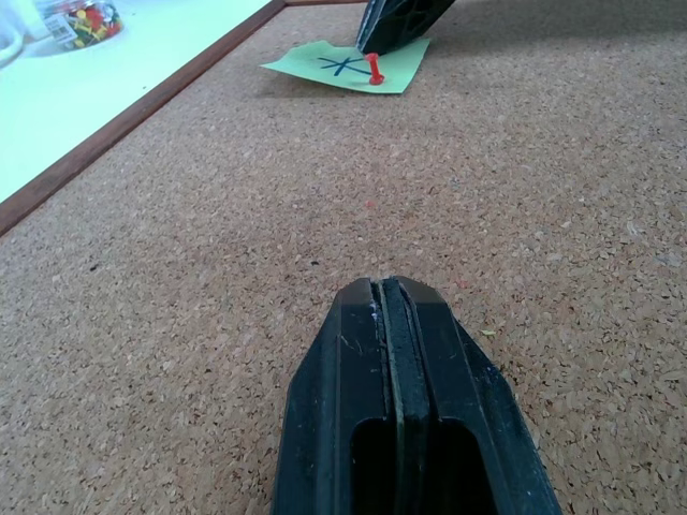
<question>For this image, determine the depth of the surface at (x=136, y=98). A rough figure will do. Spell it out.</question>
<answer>ten inches</answer>
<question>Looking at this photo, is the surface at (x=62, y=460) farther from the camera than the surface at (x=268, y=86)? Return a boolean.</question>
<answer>false</answer>
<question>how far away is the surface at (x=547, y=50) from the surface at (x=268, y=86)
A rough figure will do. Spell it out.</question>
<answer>five inches</answer>
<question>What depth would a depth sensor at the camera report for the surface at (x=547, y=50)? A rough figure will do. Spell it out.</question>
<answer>eight inches</answer>
